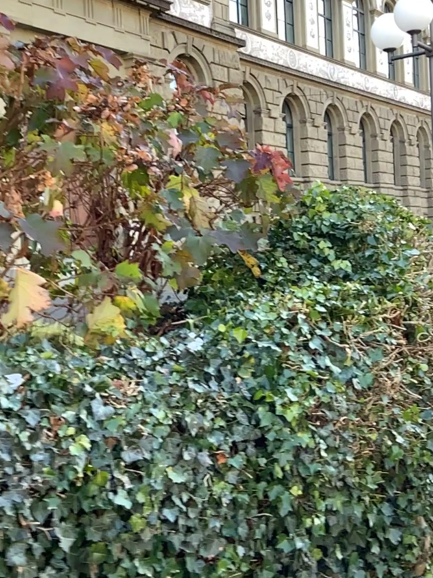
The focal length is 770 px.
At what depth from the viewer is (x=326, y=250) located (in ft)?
13.2

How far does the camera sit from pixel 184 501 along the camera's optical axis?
2.49 m

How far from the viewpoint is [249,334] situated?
10.2 ft

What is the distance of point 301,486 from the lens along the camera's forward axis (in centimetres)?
299

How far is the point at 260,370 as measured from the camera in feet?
10.0

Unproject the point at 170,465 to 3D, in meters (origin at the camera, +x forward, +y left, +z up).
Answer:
(2.46, 0.14, -0.54)

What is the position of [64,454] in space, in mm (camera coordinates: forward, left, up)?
(2233, 425, -460)

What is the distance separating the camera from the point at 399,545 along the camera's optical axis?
3.53 m

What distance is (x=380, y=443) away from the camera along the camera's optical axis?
343cm

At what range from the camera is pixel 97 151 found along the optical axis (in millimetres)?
3053

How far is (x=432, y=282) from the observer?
4.32m

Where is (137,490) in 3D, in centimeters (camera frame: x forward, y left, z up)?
(234, 23, -59)
